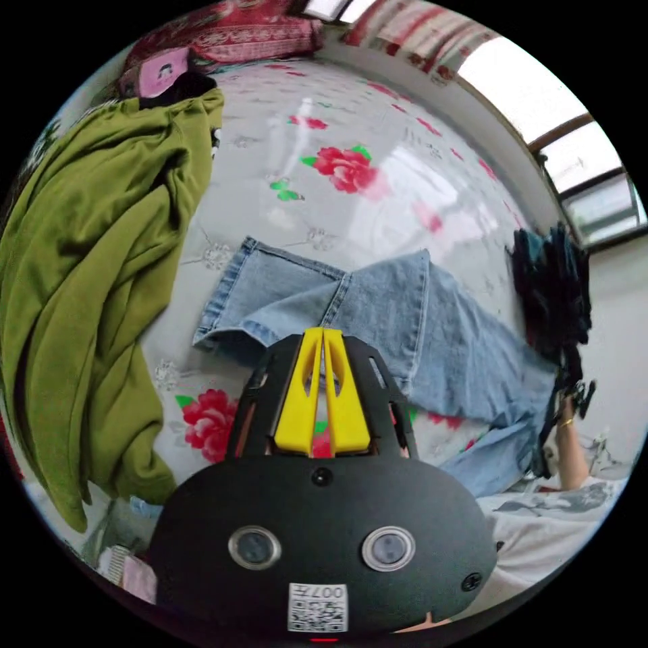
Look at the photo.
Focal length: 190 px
- am i right that the spot at (249, 179) is further from camera than the spot at (349, 450)
[A] No
[B] Yes
- [B] Yes
- Would you say the spot at (455, 436) is behind the spot at (476, 270), depth-wise, from the camera's view?
[A] Yes
[B] No
- [B] No
- What's the camera's distance to the spot at (175, 352)?
[A] 9.4 centimeters
[B] 5.1 centimeters
[C] 32.5 centimeters
[D] 17.5 centimeters
- [D] 17.5 centimeters
- Estimate depth: the spot at (241, 256).
[A] 21.0 centimeters
[B] 36.4 centimeters
[C] 63.2 centimeters
- [A] 21.0 centimeters
- Give me the direct distance from the spot at (476, 270) to the spot at (249, 179).
[A] 90.1 centimeters
[B] 51.5 centimeters
[C] 16.9 centimeters
[D] 29.5 centimeters
- [B] 51.5 centimeters
- Please compute the straight-line distance between the spot at (349, 450) and the spot at (241, 256).
[A] 5.4 centimeters
[B] 14.1 centimeters
[C] 22.8 centimeters
[D] 8.7 centimeters
- [C] 22.8 centimeters
